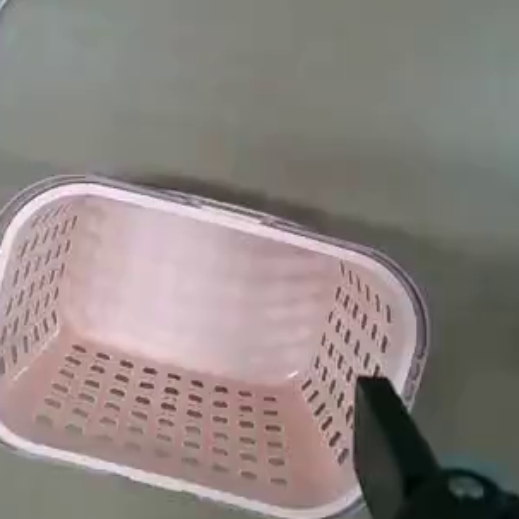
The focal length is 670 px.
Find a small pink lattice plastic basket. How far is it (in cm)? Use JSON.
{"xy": [163, 340], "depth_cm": 61.0}
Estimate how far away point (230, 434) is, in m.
0.525
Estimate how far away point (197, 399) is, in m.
0.567
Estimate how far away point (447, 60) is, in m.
0.589
